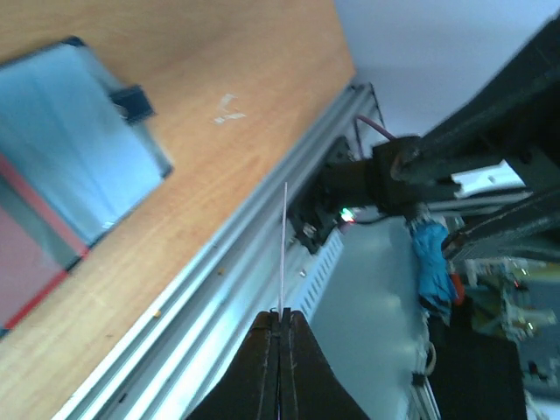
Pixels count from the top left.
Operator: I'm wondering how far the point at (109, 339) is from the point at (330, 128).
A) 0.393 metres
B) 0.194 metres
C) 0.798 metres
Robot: A) 0.393 metres
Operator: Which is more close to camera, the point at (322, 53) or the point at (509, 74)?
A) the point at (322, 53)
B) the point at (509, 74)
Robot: B) the point at (509, 74)
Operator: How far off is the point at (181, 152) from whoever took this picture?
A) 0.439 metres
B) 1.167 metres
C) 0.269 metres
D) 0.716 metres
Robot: C) 0.269 metres
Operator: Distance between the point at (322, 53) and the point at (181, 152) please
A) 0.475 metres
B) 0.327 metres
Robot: B) 0.327 metres
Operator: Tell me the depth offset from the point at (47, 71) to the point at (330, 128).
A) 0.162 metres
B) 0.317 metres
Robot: B) 0.317 metres
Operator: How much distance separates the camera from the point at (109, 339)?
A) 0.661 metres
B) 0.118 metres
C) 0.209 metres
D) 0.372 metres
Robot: C) 0.209 metres
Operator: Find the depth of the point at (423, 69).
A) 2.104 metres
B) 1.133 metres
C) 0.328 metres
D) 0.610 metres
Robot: D) 0.610 metres
